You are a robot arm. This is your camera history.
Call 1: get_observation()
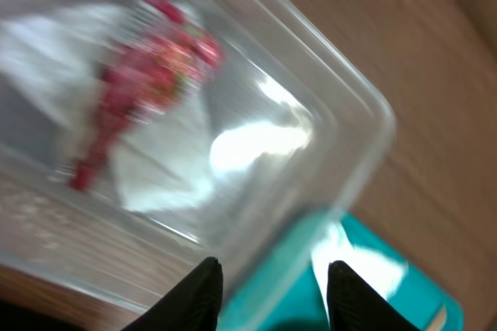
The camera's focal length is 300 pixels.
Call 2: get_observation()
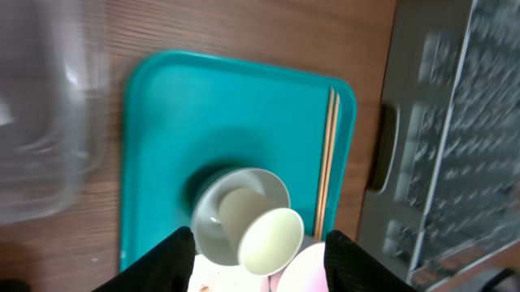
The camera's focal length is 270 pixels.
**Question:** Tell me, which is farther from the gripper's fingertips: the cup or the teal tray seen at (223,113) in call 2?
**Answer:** the teal tray

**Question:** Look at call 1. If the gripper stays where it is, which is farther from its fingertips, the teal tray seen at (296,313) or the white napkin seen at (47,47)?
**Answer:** the teal tray

